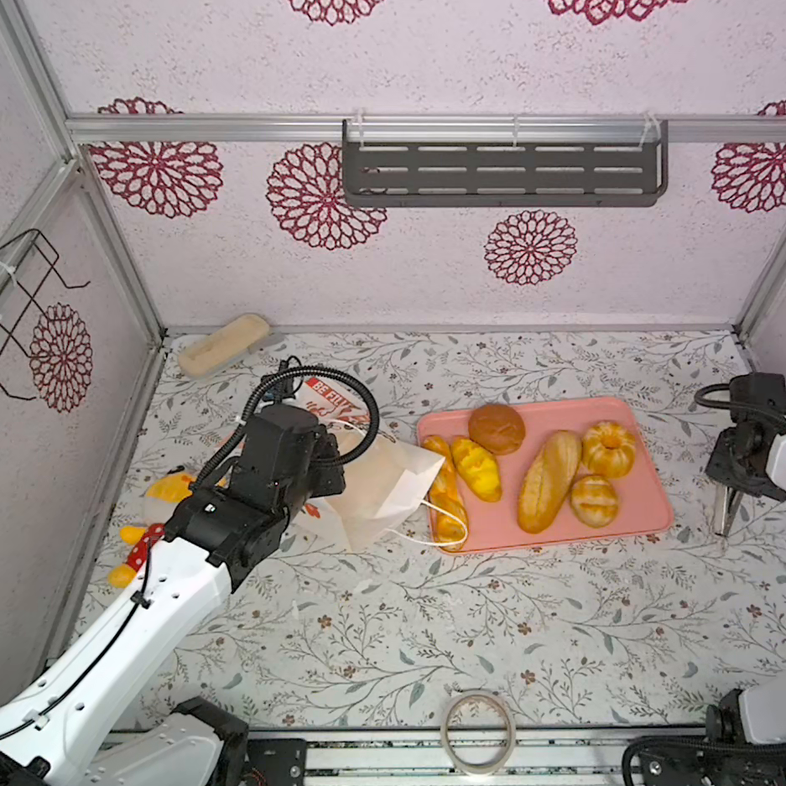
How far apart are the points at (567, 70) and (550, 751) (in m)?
0.922
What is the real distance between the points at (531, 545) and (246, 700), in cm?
45.3
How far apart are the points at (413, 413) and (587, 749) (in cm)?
57.0
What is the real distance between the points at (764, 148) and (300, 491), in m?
0.907
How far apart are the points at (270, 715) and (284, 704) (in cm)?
2.1
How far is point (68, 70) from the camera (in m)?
0.895
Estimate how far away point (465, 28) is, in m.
0.856
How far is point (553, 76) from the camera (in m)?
0.906
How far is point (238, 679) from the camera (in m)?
0.830
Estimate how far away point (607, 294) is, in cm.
123.5
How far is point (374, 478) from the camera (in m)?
0.955
